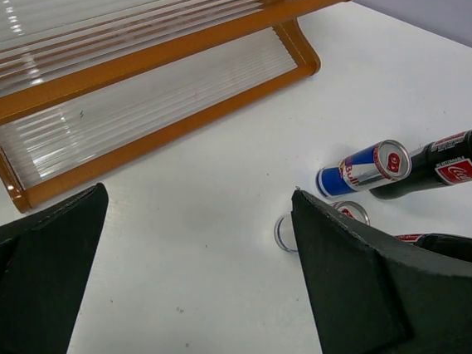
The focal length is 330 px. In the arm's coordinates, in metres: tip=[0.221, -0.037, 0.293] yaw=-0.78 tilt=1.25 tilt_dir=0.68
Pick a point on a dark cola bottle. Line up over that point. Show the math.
Dark cola bottle: pixel (447, 162)
Where the gripper would land: (134, 244)
Offset right in the picture: about 0.369 m
Offset up in the picture: about 0.102 m
Picture right, in the arm's axes = (cos(yaw), sin(yaw)) = (cos(-0.78), sin(-0.78)) = (0.711, -0.703)
Picture up, in the arm's axes = (-sin(yaw), cos(yaw)) = (0.703, 0.711)
Move = offset right * picture right + offset up * picture up = 0.369 * (0.711, -0.703) + 0.102 * (0.703, 0.711) = (0.334, -0.187) m
Target = tip + move = (0.221, -0.037) + (0.334, -0.187) = (0.555, -0.224) m
Distance to move = sqrt(0.334^2 + (-0.187)^2) = 0.383 m
Lined up to begin with (within 0.02 m)? 0.383 >= 0.02, so no
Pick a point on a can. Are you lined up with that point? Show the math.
Can: pixel (382, 163)
Where the gripper would land: (134, 244)
Offset right in the picture: about 0.275 m
Offset up in the picture: about 0.095 m
Picture right, in the arm's axes = (cos(yaw), sin(yaw)) = (cos(-0.78), sin(-0.78)) = (0.711, -0.703)
Picture up, in the arm's axes = (-sin(yaw), cos(yaw)) = (0.703, 0.711)
Move = offset right * picture right + offset up * picture up = 0.275 * (0.711, -0.703) + 0.095 * (0.703, 0.711) = (0.262, -0.126) m
Target = tip + move = (0.221, -0.037) + (0.262, -0.126) = (0.483, -0.163) m
Distance to move = sqrt(0.262^2 + (-0.126)^2) = 0.291 m
Lined up (within 0.02 m)? 0.291 >= 0.02, so no
